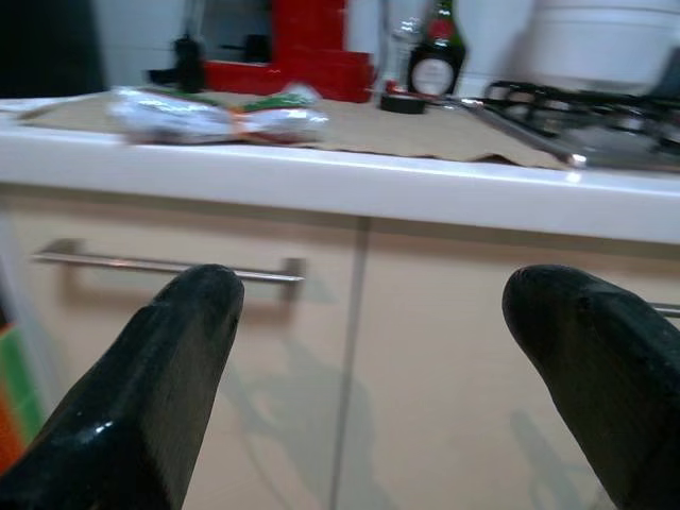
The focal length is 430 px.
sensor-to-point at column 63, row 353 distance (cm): 38.0
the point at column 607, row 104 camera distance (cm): 52.4
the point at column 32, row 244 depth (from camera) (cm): 33.4
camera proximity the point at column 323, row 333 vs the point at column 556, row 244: point at column 556, row 244
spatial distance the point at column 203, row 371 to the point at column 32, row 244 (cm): 33.6
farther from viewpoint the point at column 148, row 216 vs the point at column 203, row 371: point at column 148, row 216
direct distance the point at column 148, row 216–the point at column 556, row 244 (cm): 30.0
